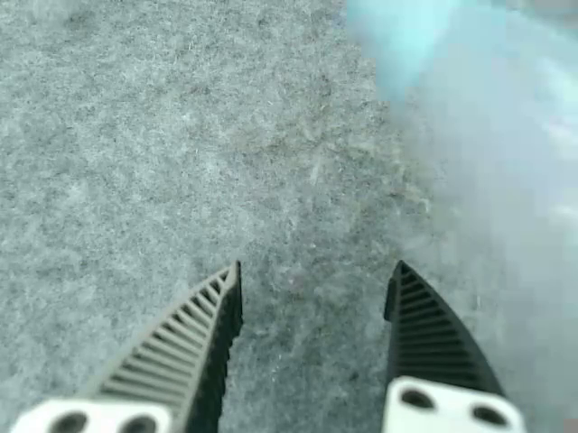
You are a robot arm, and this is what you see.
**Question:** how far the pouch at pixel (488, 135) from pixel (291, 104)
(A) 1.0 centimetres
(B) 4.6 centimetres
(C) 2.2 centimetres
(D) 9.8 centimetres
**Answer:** (D) 9.8 centimetres

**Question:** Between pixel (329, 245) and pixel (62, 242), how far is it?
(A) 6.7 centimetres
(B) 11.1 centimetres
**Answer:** (B) 11.1 centimetres

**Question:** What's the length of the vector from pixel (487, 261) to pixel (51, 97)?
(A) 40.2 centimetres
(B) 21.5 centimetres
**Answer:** (B) 21.5 centimetres

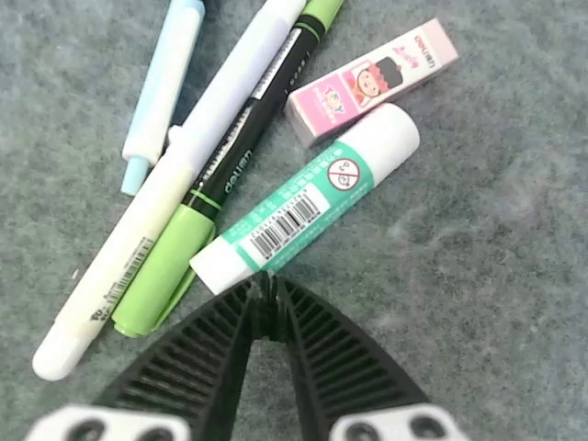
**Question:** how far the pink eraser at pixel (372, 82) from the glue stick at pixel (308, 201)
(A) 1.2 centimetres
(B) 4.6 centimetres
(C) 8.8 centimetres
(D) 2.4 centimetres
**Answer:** (B) 4.6 centimetres

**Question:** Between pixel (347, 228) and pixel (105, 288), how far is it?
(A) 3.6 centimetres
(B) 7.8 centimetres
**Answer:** (B) 7.8 centimetres

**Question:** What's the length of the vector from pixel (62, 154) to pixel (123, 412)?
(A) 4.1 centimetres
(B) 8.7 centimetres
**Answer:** (B) 8.7 centimetres

